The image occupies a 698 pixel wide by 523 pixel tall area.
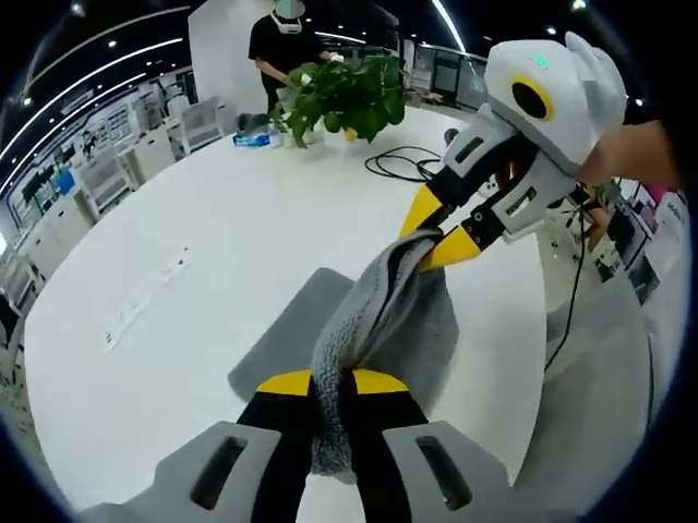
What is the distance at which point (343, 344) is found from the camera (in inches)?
4.26

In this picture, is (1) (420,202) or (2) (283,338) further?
(2) (283,338)

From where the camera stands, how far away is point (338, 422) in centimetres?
8.3

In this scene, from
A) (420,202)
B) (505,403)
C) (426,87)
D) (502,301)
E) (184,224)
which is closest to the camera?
(420,202)

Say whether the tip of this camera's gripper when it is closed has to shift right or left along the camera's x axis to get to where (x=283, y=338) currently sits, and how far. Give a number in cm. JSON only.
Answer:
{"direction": "left", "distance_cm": 6.8}

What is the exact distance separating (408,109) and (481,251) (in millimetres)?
1597

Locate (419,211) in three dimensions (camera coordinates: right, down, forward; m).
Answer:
(0.055, -0.039, 0.158)

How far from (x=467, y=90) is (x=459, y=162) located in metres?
6.518

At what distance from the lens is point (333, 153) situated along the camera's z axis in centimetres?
62.2

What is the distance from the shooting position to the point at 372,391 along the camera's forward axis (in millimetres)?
82

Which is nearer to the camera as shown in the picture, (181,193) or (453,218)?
(453,218)

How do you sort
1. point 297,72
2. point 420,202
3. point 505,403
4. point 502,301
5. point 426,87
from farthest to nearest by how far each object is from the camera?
1. point 426,87
2. point 297,72
3. point 502,301
4. point 505,403
5. point 420,202

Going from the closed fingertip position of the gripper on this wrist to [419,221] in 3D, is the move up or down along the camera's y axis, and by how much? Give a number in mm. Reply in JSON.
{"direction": "up", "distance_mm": 82}

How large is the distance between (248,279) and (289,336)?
11.1 cm

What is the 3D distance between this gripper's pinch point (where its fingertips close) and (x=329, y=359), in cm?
2.1

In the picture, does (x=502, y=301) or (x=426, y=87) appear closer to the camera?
(x=502, y=301)

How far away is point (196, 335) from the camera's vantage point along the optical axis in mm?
249

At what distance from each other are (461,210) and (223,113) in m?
2.907

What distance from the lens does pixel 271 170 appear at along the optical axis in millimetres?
545

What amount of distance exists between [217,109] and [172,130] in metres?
0.593

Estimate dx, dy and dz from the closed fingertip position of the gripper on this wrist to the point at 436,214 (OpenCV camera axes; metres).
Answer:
(0.070, -0.088, 0.030)

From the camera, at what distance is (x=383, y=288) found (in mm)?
129

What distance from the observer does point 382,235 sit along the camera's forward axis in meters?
0.377

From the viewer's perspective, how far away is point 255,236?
1.223ft

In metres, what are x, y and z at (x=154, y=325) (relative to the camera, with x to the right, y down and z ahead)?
(-0.281, 0.088, 0.250)

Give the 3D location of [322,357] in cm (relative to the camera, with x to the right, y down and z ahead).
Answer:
(-1.0, 4.5, 10.8)

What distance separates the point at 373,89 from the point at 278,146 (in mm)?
369
